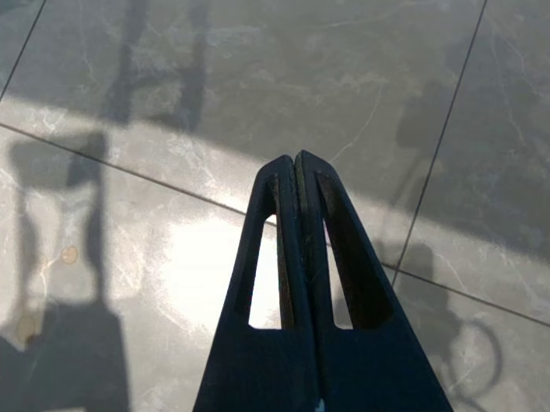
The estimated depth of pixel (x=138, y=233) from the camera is 676 mm.
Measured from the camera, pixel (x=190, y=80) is 699 mm away.
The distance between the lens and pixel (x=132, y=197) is 682 mm.
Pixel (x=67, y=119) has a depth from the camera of 698 mm.
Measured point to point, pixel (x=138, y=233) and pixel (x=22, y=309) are 186 mm apart.
